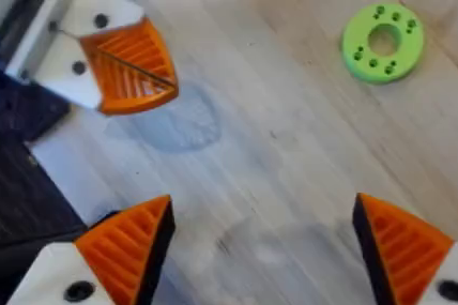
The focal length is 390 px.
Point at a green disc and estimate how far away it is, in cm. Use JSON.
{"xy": [378, 69], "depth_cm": 43.7}
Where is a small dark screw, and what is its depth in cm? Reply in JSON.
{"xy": [78, 65], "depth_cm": 29.3}
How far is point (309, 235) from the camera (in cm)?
45.6
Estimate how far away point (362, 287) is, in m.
0.451
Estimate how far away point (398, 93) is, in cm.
45.5
